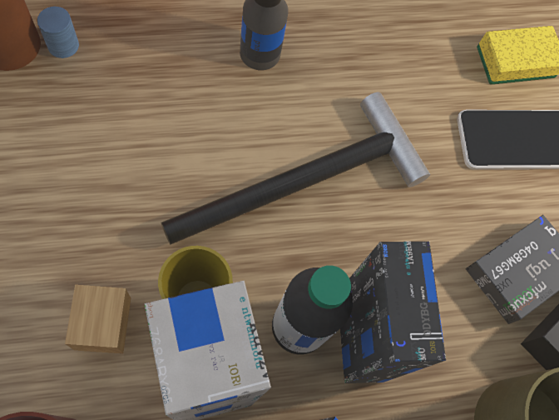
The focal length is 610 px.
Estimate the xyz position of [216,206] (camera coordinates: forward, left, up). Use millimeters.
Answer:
(616, 64, 4)

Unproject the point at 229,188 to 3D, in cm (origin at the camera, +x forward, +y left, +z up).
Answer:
(65.2, 5.4, 2.3)

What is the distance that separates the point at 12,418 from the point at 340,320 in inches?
10.26

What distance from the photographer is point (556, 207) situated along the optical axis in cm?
68.5

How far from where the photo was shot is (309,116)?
69.4 centimetres

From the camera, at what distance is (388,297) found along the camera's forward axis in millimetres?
450

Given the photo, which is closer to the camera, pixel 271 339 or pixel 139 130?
pixel 271 339

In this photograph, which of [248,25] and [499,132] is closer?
[248,25]

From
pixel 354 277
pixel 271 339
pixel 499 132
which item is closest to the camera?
pixel 354 277

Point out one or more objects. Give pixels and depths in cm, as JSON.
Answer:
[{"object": "box", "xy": [393, 315], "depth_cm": 44.6}, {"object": "block", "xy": [98, 319], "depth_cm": 54.9}, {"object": "phone", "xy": [525, 139], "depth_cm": 70.3}]

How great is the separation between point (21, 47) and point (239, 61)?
9.53 inches

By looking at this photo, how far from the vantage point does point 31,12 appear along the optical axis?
705 millimetres

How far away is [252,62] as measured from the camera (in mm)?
697

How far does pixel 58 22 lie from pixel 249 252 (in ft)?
1.06

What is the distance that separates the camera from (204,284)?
23.92 inches

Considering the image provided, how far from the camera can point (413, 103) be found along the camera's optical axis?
0.71 m

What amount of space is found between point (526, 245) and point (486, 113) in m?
0.17

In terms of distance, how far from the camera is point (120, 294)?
0.56 m
